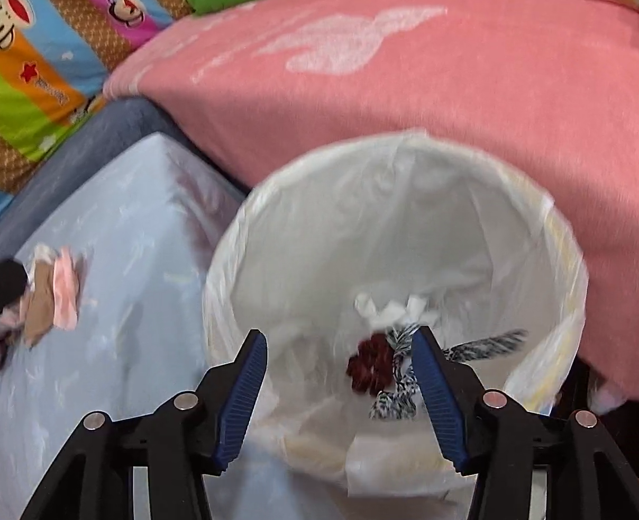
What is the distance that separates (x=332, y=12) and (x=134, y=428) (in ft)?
2.076

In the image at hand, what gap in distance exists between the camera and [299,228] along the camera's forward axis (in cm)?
29.6

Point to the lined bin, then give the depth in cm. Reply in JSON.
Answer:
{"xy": [567, 267], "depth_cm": 15.4}

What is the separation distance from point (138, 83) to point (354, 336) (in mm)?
762

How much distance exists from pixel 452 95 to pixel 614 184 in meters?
0.152

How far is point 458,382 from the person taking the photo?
3.28 inches

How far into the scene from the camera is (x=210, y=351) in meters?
0.187

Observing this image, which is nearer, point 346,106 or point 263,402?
point 263,402

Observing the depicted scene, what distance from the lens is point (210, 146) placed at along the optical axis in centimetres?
57.2

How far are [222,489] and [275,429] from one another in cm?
6.0

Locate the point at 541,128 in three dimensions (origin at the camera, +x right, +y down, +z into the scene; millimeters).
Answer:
(166, -100, 191)

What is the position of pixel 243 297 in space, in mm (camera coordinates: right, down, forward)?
(-54, 27, 227)

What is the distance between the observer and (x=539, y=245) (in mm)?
182

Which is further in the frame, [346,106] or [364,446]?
[346,106]

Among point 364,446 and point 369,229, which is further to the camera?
point 369,229

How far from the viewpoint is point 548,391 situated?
12.5 centimetres

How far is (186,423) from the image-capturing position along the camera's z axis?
0.229 feet

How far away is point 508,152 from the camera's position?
201 millimetres
